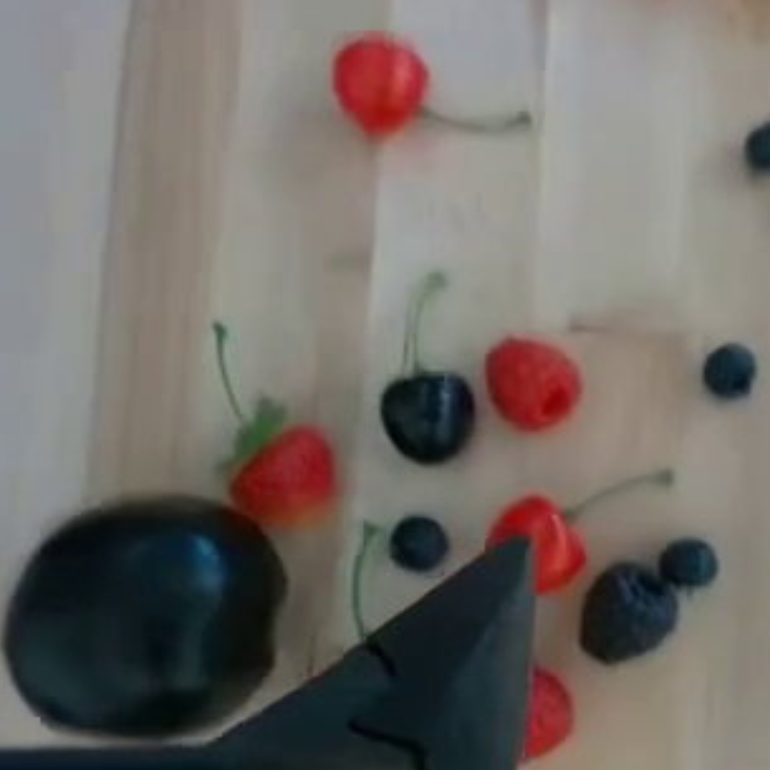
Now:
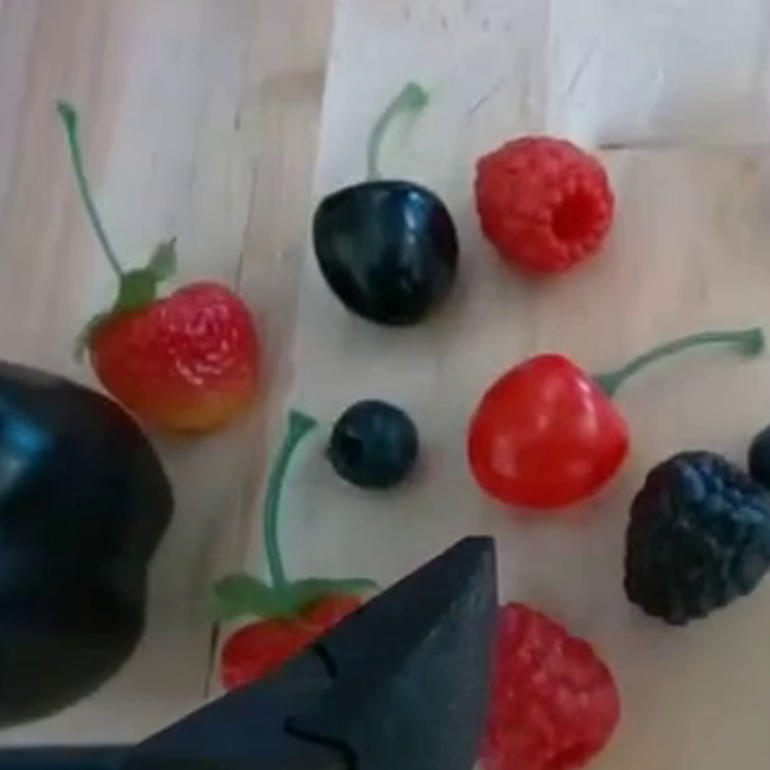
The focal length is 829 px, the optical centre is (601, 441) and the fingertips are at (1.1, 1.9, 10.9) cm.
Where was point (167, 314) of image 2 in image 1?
[282, 456]
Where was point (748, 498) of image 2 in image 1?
[656, 598]
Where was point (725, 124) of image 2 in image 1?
[657, 316]
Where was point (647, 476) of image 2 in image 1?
[596, 579]
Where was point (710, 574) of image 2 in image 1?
[632, 640]
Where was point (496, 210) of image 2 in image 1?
[503, 396]
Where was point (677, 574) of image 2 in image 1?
[613, 640]
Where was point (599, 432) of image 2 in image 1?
[567, 551]
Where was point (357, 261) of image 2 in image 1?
[409, 428]
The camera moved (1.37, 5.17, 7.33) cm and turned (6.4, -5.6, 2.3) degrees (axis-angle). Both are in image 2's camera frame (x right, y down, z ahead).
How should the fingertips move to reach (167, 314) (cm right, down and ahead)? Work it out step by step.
Match in image 1: (282, 456)
Lens distortion: small
Corrected for the turn = (282, 456) rotated by (-6.4, 5.6, -2.3) degrees = (372, 558)
Parallax in y = 558 - 314 = 244 px
Pixels from centre = 558 - 441 = 117 px
Depth = (focal length * move down - pixels from centre * move ahead) / parallax = (829 * 5.17 - 117 * 7.33) / 244 = (4285.93 - 857.61) / 244 = 3428.32 / 244 = 14.1 cm
Right of the camera = (x - centre x) * depth / focal length = (167 - 601) * 14.1 / 829 = -7.4 cm
Down from the camera = (y - centre y) * depth / focal length = (314 - 441) * 14.1 / 829 = -2.2 cm
Offset = (right, down, depth) - fingertips = (-7.4, -2.2, 14.1) - (1.1, 1.9, 10.9) = (-8.5, -4.1, 3.2) cm
Between the fingers? no
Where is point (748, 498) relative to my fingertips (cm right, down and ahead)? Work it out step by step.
Match in image 1: (656, 598)
Lens distortion: small
Corrected for the turn = (656, 598) rotated by (-6.4, 5.6, -2.3) degrees = (749, 695)
Parallax in y = 695 - 498 = 197 px
Pixels from centre = 695 - 441 = 254 px
Depth = (focal length * move down - pixels from centre * move ahead) / parallax = (829 * 5.17 - 254 * 7.33) / 197 = (4285.93 - 1861.82) / 197 = 2424.11 / 197 = 12.3 cm
Right of the camera = (x - centre x) * depth / focal length = (748 - 601) * 12.3 / 829 = 2.2 cm
Down from the camera = (y - centre y) * depth / focal length = (498 - 441) * 12.3 / 829 = 0.8 cm
Offset = (right, down, depth) - fingertips = (2.2, 0.8, 12.3) - (1.1, 1.9, 10.9) = (1.1, -1.1, 1.4) cm
Between the fingers? no
